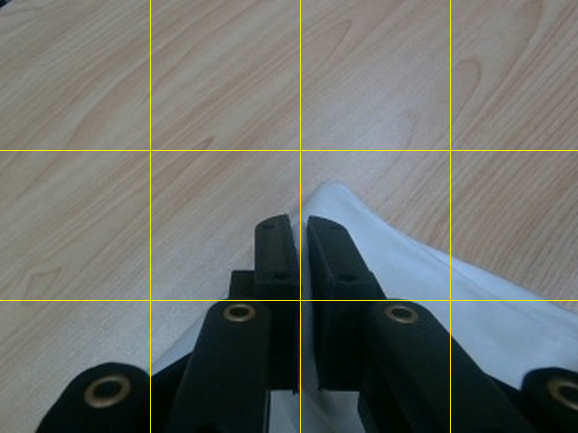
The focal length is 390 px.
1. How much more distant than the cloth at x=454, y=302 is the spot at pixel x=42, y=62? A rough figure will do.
9 centimeters
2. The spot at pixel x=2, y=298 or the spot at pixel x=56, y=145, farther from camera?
the spot at pixel x=56, y=145
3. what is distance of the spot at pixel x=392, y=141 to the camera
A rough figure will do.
18 centimeters
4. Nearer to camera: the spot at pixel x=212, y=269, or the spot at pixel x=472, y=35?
the spot at pixel x=212, y=269
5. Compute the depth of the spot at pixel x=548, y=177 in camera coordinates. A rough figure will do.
17 centimeters
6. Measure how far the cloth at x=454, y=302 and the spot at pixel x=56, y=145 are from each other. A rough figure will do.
20 centimeters
